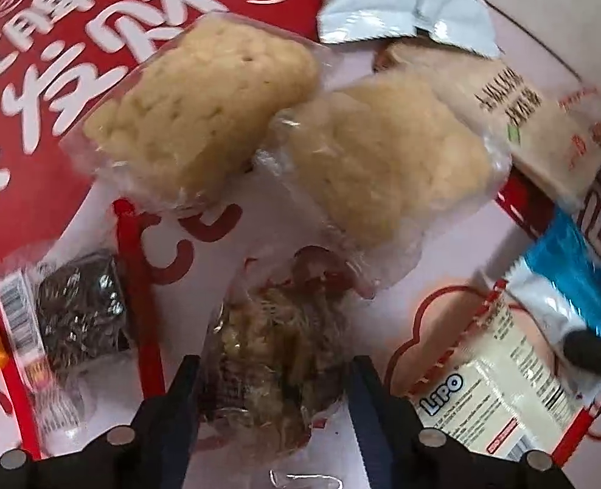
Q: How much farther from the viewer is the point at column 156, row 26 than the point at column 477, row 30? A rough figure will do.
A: 28 millimeters
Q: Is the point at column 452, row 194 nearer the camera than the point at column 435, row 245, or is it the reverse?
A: the point at column 452, row 194
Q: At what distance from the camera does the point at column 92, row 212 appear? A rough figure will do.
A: 140 millimeters
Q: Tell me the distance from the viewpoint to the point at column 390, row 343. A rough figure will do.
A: 133 millimeters
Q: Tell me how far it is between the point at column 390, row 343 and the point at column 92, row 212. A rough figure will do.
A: 132 millimeters
